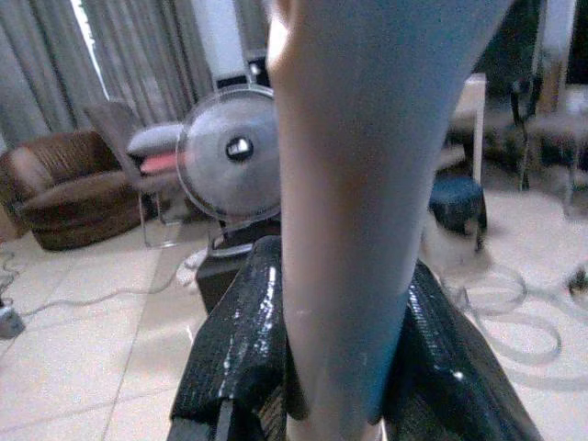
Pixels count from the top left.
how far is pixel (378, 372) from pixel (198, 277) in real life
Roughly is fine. 102 cm
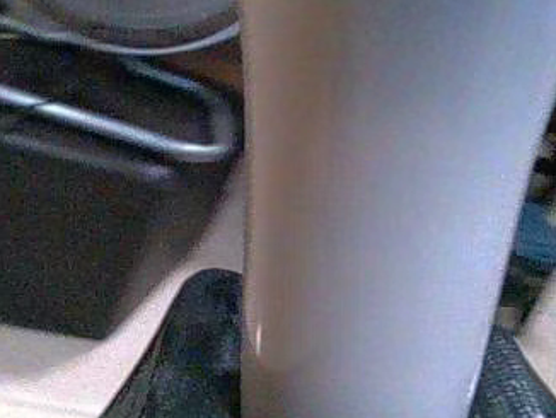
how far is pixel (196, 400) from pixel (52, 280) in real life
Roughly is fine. 81 cm
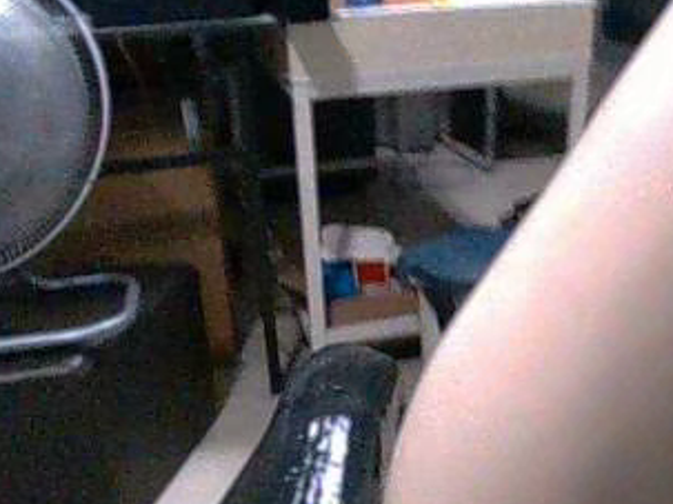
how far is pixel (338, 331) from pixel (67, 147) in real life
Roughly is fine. 58 cm
